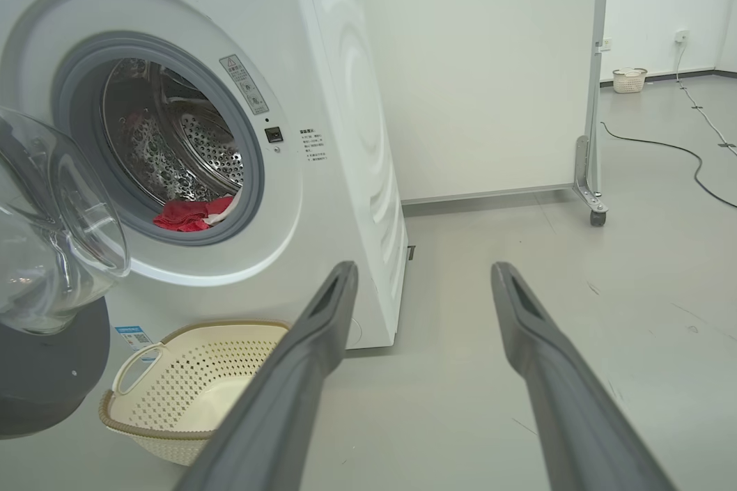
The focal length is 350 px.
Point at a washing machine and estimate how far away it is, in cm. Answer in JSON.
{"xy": [235, 86], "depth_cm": 45.5}
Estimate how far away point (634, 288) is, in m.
0.78
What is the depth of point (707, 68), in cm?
232.0
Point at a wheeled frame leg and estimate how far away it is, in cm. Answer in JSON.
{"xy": [598, 208], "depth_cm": 99.2}
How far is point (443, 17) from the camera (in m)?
0.86
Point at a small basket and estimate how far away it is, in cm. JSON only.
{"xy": [168, 410], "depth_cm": 59.8}
